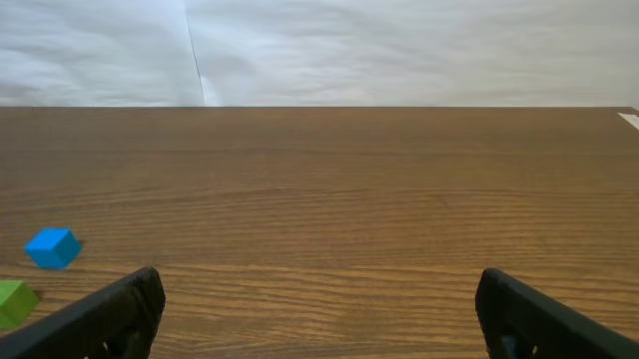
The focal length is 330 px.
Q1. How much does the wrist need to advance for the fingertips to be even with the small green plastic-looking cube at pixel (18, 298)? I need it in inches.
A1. Looks like 4.1 in.

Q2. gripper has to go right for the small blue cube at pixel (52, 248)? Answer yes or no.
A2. No.

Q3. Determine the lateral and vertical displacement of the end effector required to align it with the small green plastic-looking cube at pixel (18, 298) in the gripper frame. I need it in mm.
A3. Move 237 mm to the left and 127 mm down.

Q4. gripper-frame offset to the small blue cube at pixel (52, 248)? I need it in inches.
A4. In the end effector's own frame, reaching the small blue cube at pixel (52, 248) takes a move of 9.6 in to the left, 4.6 in down and 6.0 in forward.

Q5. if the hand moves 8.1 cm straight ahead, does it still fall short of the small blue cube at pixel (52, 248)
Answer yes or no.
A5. Yes.

